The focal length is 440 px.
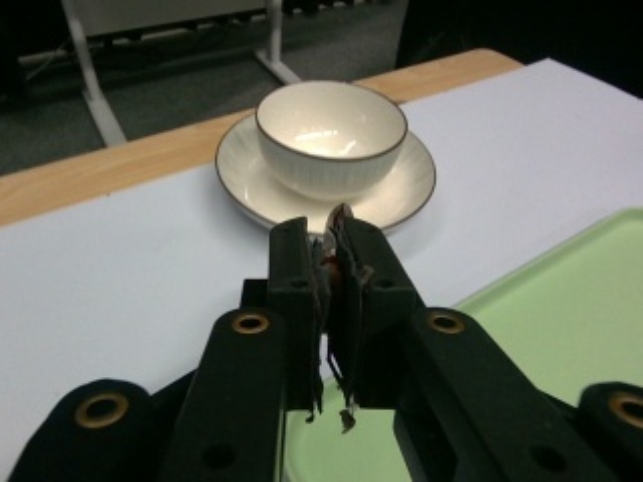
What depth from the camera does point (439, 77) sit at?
1.985 feet

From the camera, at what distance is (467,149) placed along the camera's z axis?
1.486 feet

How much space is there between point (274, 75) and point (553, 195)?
1.64m

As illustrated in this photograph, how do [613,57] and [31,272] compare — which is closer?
[31,272]

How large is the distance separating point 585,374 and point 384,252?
0.26m

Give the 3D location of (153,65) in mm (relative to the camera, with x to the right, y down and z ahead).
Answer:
(-736, -771, 1846)

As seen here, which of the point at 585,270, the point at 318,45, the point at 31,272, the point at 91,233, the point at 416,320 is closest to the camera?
the point at 416,320

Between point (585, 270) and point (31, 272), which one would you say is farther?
point (585, 270)

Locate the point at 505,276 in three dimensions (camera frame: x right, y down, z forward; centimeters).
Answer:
(13.6, 2.6, 33.9)

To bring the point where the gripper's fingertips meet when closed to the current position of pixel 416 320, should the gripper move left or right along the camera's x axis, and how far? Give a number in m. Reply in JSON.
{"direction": "right", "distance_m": 0.017}

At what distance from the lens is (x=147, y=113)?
1.58 metres

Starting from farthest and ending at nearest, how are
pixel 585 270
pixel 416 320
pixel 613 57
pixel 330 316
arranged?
1. pixel 613 57
2. pixel 585 270
3. pixel 330 316
4. pixel 416 320

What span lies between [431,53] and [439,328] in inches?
65.92

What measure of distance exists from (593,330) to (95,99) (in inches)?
65.50

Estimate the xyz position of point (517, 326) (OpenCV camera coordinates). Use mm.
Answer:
(130, 57, 304)

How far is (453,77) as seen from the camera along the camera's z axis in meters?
0.61

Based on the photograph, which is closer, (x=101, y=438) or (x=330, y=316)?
(x=101, y=438)

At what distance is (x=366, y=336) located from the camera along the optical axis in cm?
8.2

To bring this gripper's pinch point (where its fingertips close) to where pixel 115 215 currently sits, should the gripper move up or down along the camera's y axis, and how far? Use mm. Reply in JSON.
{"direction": "up", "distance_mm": 28}

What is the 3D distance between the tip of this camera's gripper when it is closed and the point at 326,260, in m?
0.01

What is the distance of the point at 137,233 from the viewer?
12.89 inches

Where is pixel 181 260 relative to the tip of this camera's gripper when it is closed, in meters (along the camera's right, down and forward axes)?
(-0.102, 0.007, 0.201)

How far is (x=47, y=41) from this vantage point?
5.735 ft

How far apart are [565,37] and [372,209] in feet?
3.62

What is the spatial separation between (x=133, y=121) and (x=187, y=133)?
4.095ft

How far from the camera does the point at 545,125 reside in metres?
0.50

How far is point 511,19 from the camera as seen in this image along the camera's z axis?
130.2 centimetres
